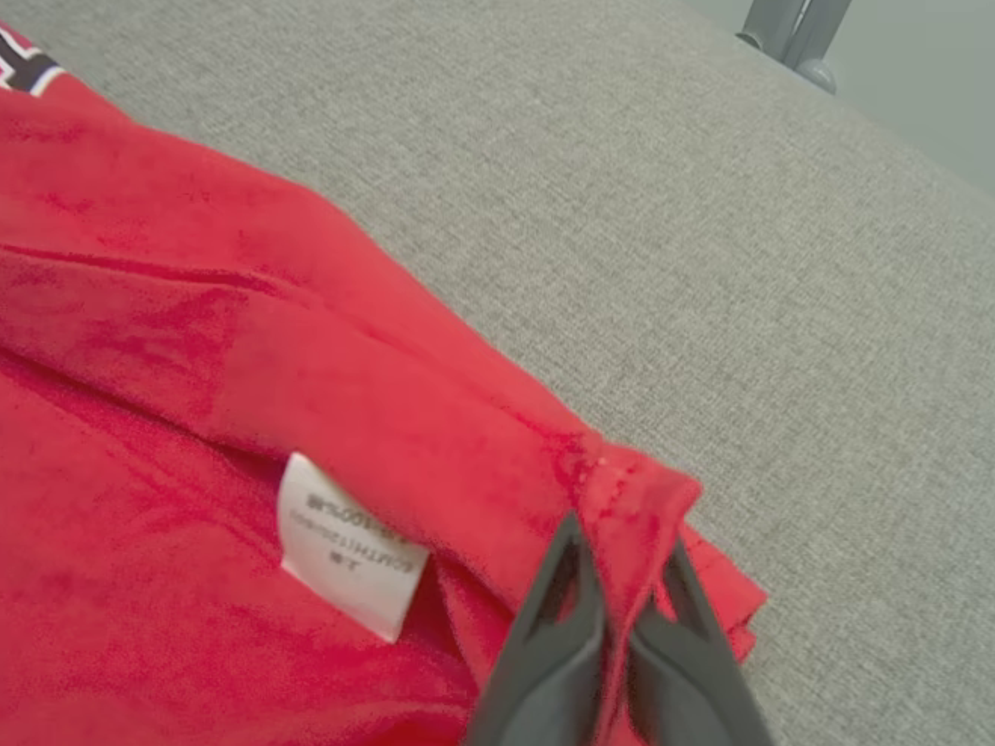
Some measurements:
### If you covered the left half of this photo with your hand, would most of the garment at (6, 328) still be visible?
no

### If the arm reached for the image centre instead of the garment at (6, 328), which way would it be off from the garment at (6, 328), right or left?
right

